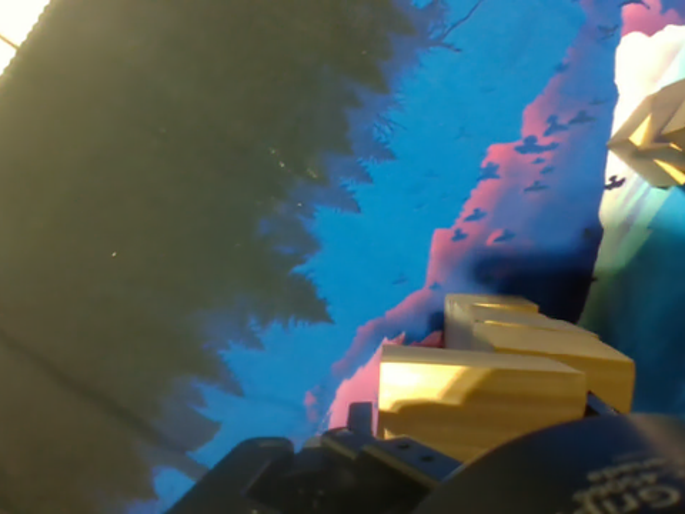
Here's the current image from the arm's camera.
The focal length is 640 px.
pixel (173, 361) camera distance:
51 centimetres.
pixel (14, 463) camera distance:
52 centimetres.
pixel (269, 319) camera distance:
50 centimetres.
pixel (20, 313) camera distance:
51 centimetres.
